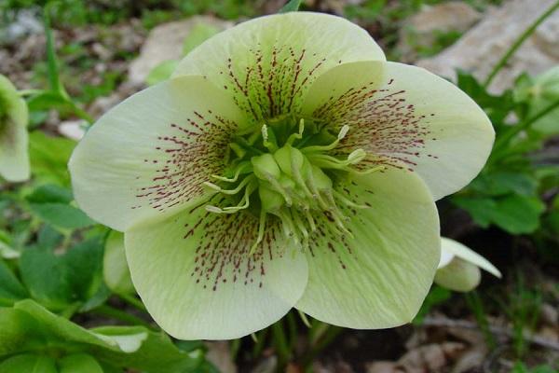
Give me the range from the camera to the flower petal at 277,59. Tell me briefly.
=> Approximately 5.1 inches.
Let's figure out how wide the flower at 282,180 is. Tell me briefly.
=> Best guess: 2.5 inches.
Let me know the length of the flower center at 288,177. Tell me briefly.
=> Looks like 1.1 inches.
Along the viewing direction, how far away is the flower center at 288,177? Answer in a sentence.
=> I'd say 5.4 inches.
